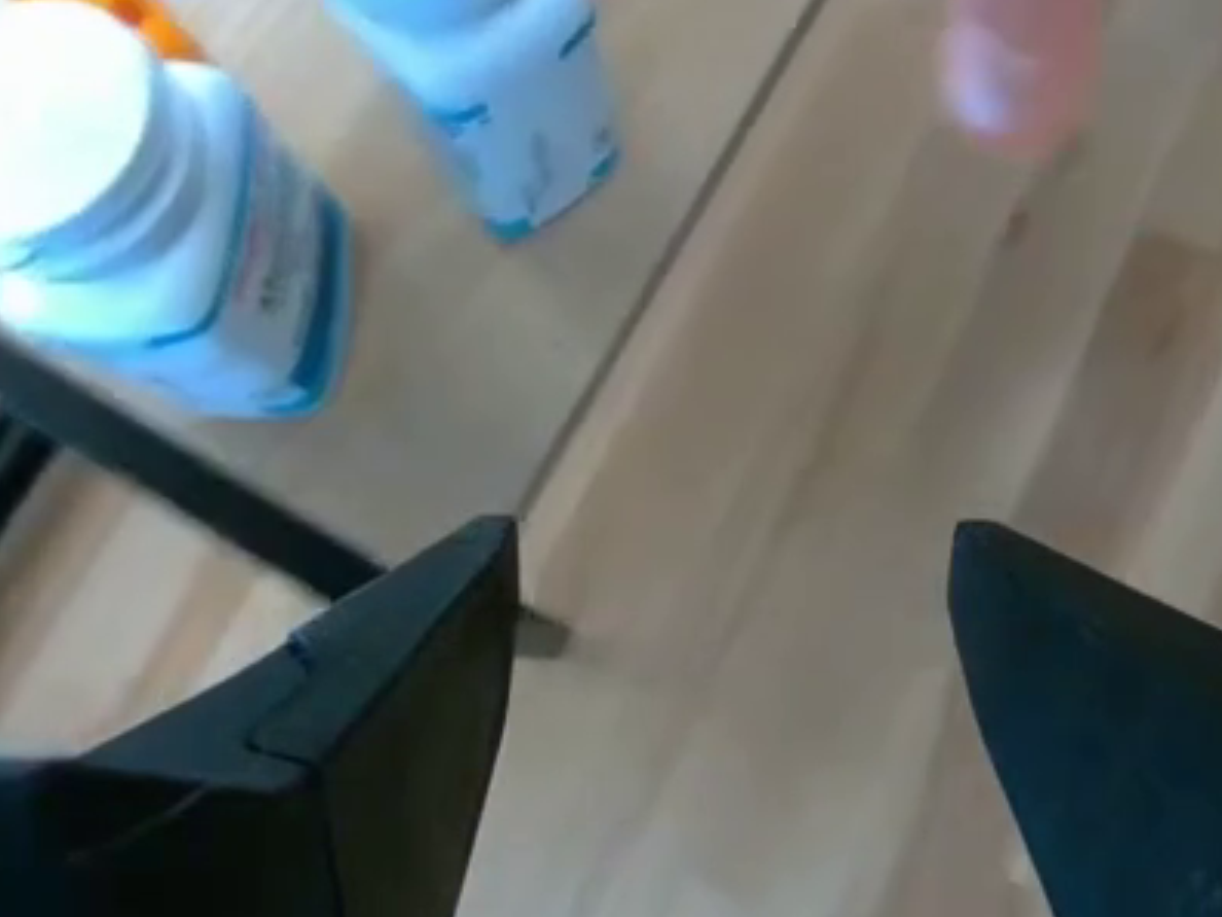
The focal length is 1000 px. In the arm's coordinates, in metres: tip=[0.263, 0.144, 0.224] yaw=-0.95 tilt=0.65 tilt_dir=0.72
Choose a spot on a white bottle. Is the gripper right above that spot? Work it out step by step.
White bottle: pixel (84, 159)
Spot straight below the gripper: (752, 657)
Error right in the picture ≈ -0.091 m
Error up in the picture ≈ 0.059 m
Picture right, in the arm's axes = (cos(yaw), sin(yaw)) = (cos(-0.95), sin(-0.95)) = (0.582, -0.813)
Picture up, in the arm's axes = (-sin(yaw), cos(yaw)) = (0.813, 0.582)
Move = error right × picture right + error up × picture up = -0.091 × (0.582, -0.813) + 0.059 × (0.813, 0.582) = (-0.005, 0.108) m
New position = tip + move = (0.263, 0.144) + (-0.005, 0.108) = (0.258, 0.252) m
Distance to move = √((-0.005)² + 0.108²) = 0.108 m
Lined up (within 0.02 m)? 0.108 ≥ 0.02, so no
